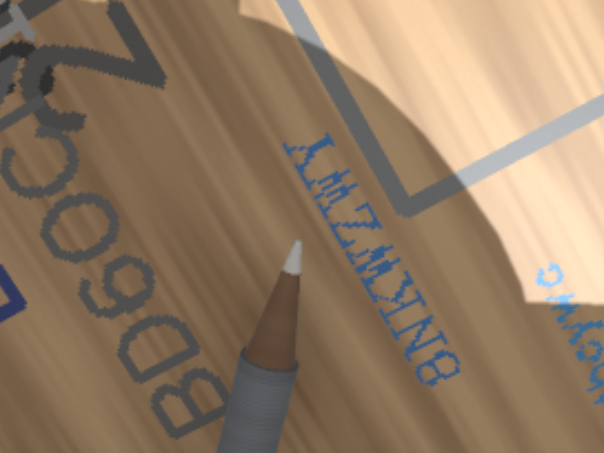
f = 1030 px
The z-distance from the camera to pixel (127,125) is 14 centimetres.
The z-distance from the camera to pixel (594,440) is 15 centimetres.
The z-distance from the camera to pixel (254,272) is 15 centimetres.
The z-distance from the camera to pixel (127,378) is 15 centimetres.
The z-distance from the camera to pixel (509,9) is 13 centimetres.
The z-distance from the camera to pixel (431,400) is 15 centimetres.
